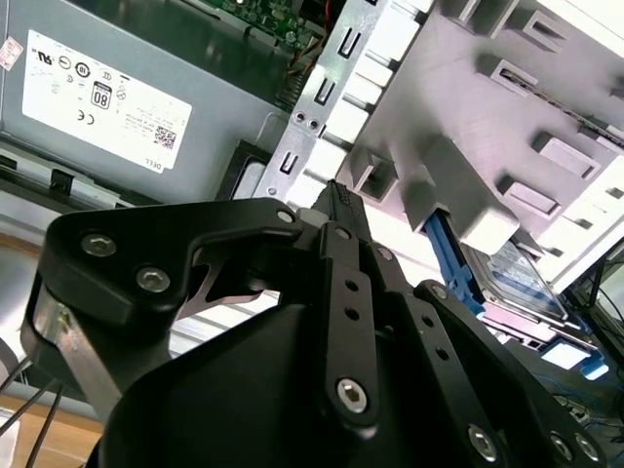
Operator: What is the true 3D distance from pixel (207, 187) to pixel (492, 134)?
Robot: roughly 26.2 centimeters
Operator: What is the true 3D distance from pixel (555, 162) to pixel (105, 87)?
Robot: roughly 36.1 centimeters
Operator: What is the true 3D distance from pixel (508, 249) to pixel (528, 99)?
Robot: roughly 12.8 centimeters
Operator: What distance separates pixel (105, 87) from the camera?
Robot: Looks like 18.4 centimeters.
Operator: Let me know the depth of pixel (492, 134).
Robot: 34.0 centimeters from the camera.
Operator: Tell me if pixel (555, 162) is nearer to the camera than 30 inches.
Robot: yep
